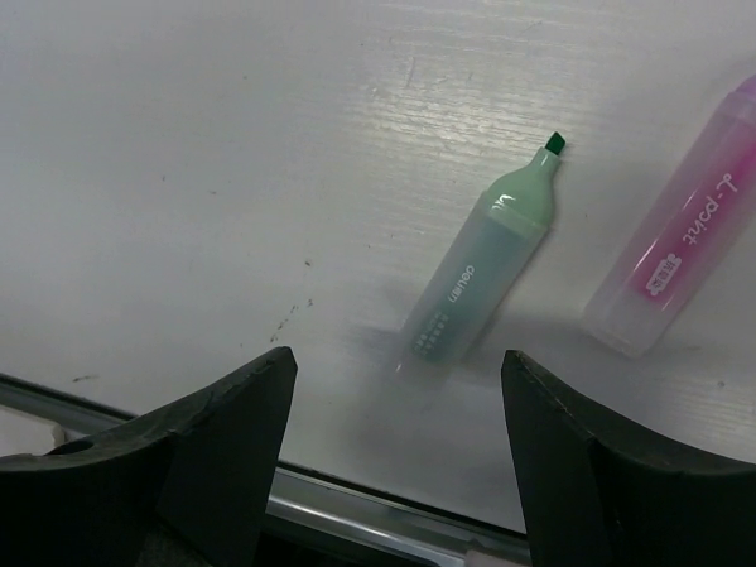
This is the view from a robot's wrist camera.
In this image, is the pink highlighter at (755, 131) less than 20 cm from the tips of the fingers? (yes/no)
Yes

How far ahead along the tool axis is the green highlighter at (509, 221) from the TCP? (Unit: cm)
Approx. 4.2 cm

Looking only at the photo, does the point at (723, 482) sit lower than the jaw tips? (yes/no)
Yes

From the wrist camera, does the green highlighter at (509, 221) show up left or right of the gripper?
Right

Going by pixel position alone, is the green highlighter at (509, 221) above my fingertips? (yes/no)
Yes

